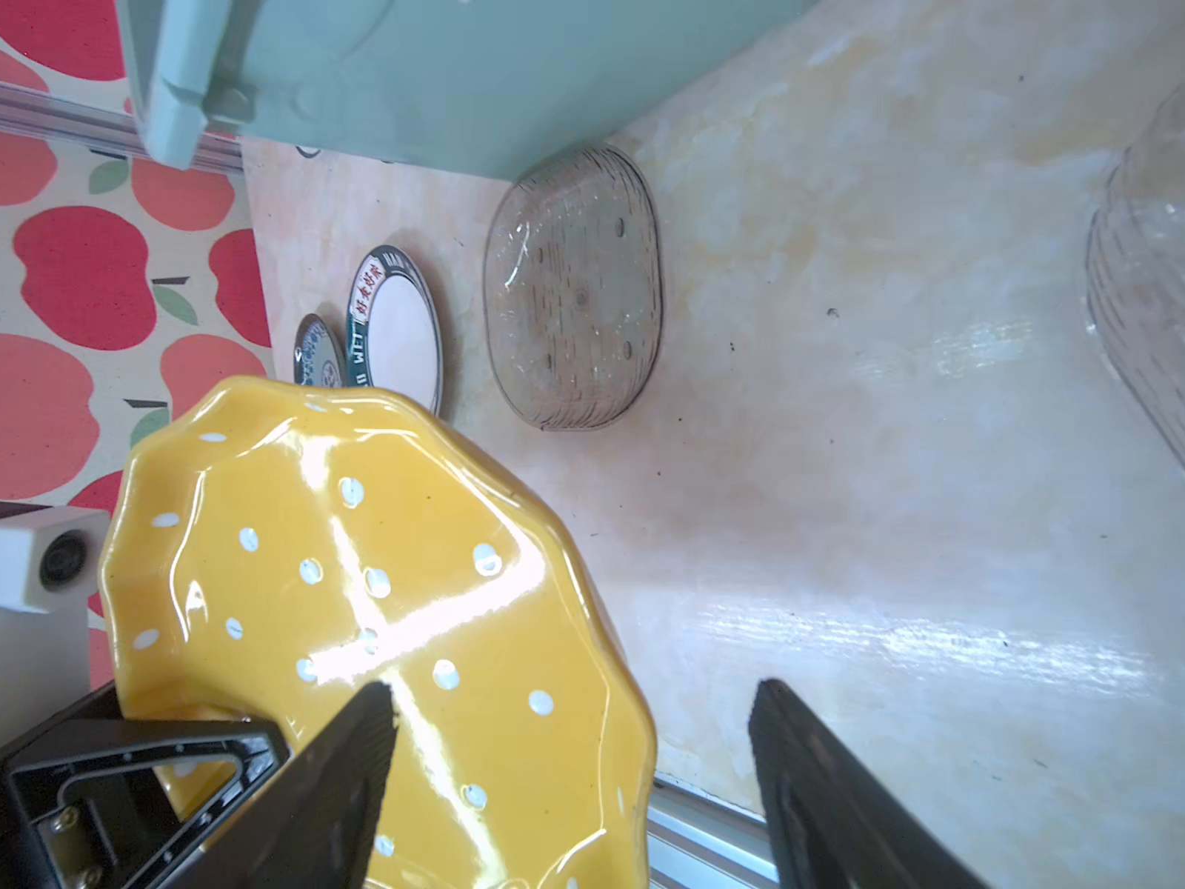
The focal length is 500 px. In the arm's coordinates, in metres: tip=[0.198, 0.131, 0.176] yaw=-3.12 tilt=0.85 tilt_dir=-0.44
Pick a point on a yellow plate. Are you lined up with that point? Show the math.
Yellow plate: pixel (329, 550)
Spot straight below the gripper: (847, 514)
Offset right in the picture ≈ -0.099 m
Offset up in the picture ≈ 0.006 m (as if seen from straight overhead; perspective puts the point's pixel below the landing spot)
Picture right, in the arm's axes = (cos(yaw), sin(yaw)) = (cos(-3.12), sin(-3.12)) = (-1.000, -0.022)
Picture up, in the arm's axes = (-sin(yaw), cos(yaw)) = (0.022, -1.000)
Move = offset right · picture right + offset up · picture up = -0.099 · (-1.000, -0.022) + 0.006 · (0.022, -1.000) = (0.099, -0.004) m
Target = tip + move = (0.198, 0.131) + (0.099, -0.004) = (0.297, 0.127) m
Distance to move = √(0.099² + (-0.004)²) = 0.099 m
Lined up (within 0.02 m)? 0.099 ≥ 0.02, so no
